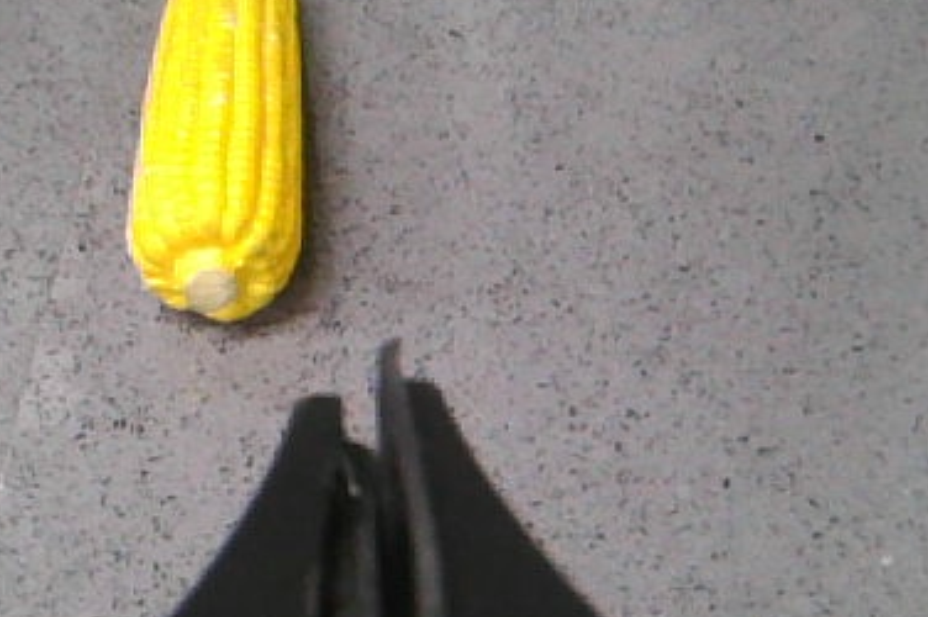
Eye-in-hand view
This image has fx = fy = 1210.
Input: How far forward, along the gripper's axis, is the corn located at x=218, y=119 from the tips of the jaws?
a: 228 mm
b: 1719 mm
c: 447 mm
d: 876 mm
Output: a
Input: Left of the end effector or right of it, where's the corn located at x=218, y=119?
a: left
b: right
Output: a
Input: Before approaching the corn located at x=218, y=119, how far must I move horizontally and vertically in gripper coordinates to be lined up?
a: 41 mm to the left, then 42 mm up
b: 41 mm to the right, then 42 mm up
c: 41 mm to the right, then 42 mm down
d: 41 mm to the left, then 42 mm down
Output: d
